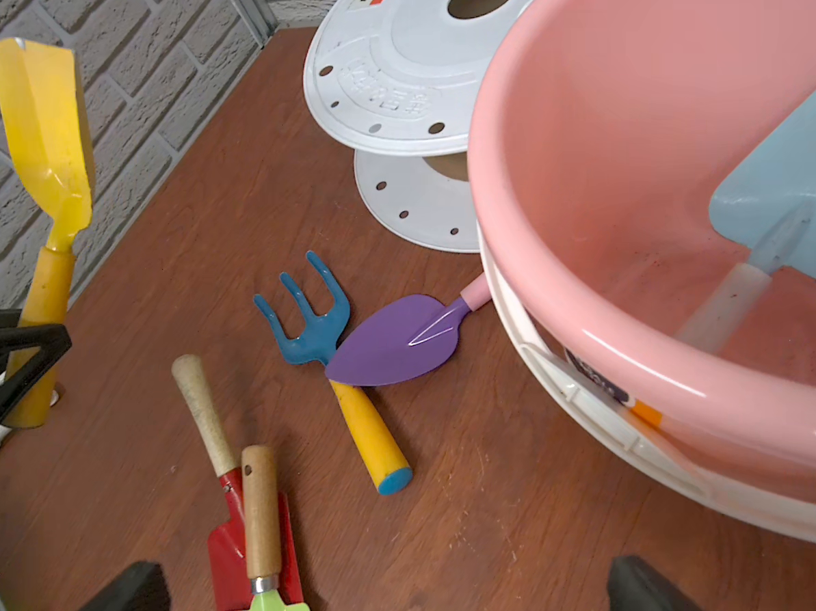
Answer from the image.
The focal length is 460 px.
If the arm jogs its gripper a bit to the right in the camera image, does that move it away from or toward the red-bladed spade? Format: JSON
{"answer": "away from"}
If a cloth were dragged sideways across the view toward the left, which would be the final one it met, the yellow handle near [371, 437] or the red-bladed spade? Format: JSON
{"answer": "the red-bladed spade"}
To carry something from the wooden handle near [262, 513] over to the purple trowel, which direction in the camera image does the arm travel, right or left? Format: JSON
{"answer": "right"}
To shift a digital zoom from framing the purple trowel to framing the wooden handle near [262, 513], which horizontal direction must the view pan in the image, left or right? Format: JSON
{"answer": "left"}
A caption banner slides in from one edge of the photo. From which edge, top or bottom, must it come to cover the wooden handle near [262, 513] before the purple trowel? Format: JSON
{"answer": "bottom"}
